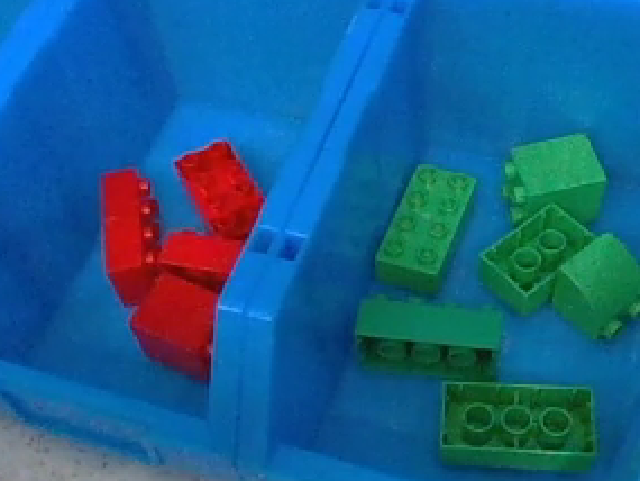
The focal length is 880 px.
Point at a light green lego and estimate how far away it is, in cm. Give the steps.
Location: (560, 171)
Opposite edges: (504, 178), (605, 178)
Apparent size = 605 − 504 = 101 px
True size ≈ 4.7 cm
Distance from the camera = focal length × true size ÷ apparent size = 880 × 4.7 ÷ 101 = 41.0 cm
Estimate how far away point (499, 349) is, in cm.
39.0
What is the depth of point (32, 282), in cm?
42.6
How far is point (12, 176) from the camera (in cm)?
39.3
